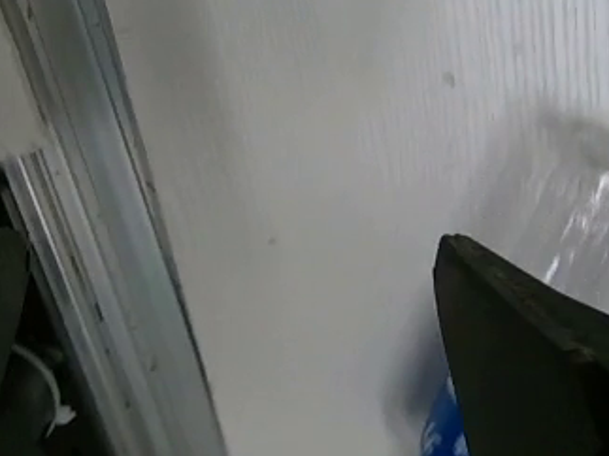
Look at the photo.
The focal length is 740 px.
> Does pixel (259, 14) appear closer to the camera than pixel (131, 272) in this picture?
A: Yes B: No
A
> How far away from the viewer does the metal rail seen at (89, 196) sit?
A: 1.228 metres B: 0.515 metres C: 0.333 metres D: 0.795 metres
C
> Estimate the distance between the camera and the blue-label bottle seen at (447, 451).
A: 0.158 metres B: 0.668 metres C: 0.324 metres
C
